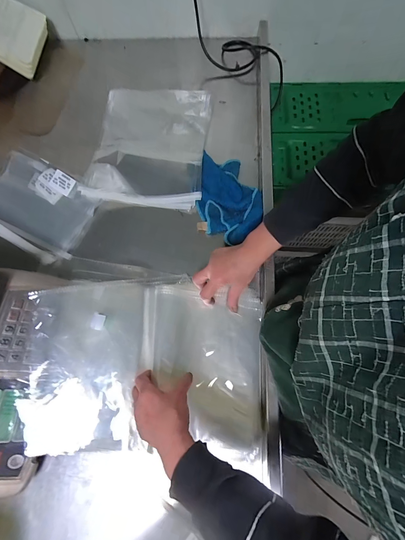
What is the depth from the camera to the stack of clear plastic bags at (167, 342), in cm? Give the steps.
Opposite edges: (18, 408), (258, 408)
True size across the line of sight ≈ 41.1 cm
Size in pixels = 258 - 18 = 240 px
Focal length ≈ 250 px
Distance = focal length · true size / size in pixels = 250 · 41.1 / 240 = 42.8 cm
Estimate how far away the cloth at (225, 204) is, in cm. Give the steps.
Opposite edges: (229, 160), (229, 246)
True size across the line of sight ≈ 18.4 cm
Size in pixels = 246 - 160 = 86 px
Distance = focal length · true size / size in pixels = 250 · 18.4 / 86 = 53.5 cm
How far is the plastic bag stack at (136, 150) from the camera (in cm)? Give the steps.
Opposite edges: (77, 188), (200, 188)
True size across the line of sight ≈ 29.4 cm
Size in pixels = 200 - 77 = 123 px
Distance = focal length · true size / size in pixels = 250 · 29.4 / 123 = 59.8 cm
